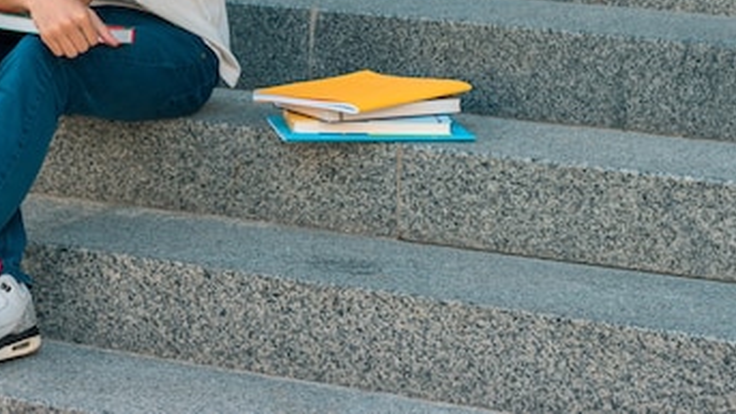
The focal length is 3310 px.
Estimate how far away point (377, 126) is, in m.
5.942
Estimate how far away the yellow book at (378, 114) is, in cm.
596.3
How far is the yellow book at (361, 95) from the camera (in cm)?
599.2
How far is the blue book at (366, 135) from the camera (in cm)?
592.4
